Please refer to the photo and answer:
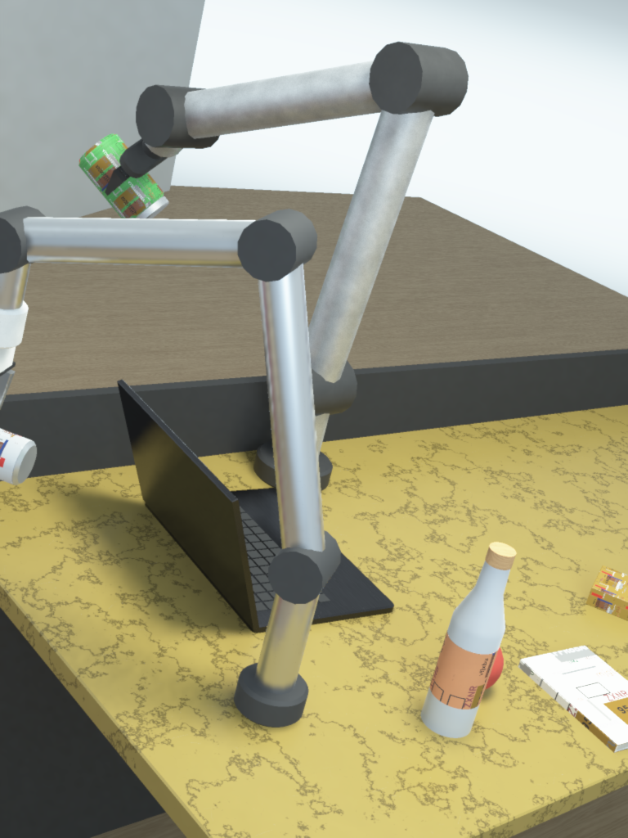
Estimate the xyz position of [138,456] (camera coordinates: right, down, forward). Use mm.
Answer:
(-235, 50, 1669)

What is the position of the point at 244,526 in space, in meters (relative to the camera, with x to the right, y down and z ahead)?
(-0.097, 0.149, 1.719)

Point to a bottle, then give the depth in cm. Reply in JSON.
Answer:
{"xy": [469, 649], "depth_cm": 136.2}

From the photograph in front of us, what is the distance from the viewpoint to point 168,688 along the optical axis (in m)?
1.369

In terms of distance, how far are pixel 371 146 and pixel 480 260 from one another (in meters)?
4.960

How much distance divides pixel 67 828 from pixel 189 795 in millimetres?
995

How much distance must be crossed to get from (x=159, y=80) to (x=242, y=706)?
16.237 feet

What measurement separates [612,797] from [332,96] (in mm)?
1644

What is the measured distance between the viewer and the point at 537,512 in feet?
6.617

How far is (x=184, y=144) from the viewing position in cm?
188.7

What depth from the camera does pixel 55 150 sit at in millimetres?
5198

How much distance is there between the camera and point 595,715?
1.494m

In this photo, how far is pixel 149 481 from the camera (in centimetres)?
166.9

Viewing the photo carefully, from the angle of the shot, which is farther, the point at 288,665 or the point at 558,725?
the point at 558,725

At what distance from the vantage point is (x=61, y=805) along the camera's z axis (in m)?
2.079

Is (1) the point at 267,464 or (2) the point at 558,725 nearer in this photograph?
(2) the point at 558,725

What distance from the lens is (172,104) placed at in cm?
183.3

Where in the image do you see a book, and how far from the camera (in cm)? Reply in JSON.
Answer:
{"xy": [585, 691], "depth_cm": 153.7}

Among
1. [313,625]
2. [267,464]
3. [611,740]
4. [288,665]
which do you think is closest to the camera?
[288,665]
